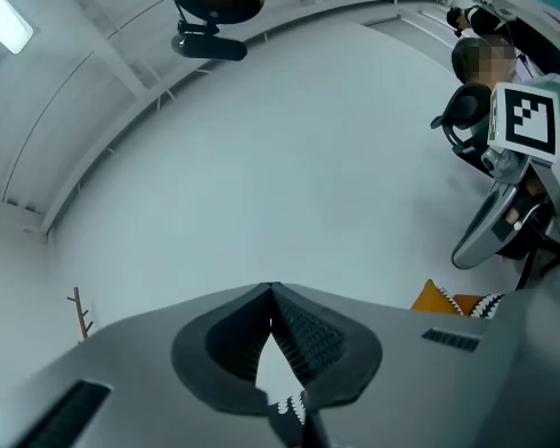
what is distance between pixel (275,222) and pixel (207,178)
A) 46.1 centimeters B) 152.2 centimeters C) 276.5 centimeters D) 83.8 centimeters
A
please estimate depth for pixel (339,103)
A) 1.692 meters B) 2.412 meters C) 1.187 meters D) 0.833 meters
D
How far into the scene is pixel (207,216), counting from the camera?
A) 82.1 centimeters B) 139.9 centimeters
A
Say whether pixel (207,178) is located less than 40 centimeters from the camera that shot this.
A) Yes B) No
B
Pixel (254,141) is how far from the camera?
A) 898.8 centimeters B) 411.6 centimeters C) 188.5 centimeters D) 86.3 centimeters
D
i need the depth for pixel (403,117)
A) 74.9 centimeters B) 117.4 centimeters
A
